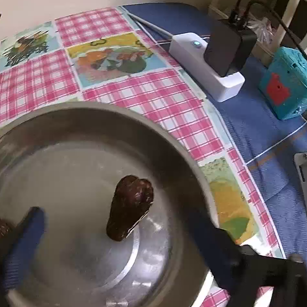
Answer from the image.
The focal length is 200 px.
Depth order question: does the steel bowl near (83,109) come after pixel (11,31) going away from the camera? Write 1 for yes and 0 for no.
0

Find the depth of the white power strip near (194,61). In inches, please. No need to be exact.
9 in

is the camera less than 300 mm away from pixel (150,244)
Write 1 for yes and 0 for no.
1

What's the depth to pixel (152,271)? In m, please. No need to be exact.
0.15 m

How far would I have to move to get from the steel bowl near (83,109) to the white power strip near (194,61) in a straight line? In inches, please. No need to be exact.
6 in

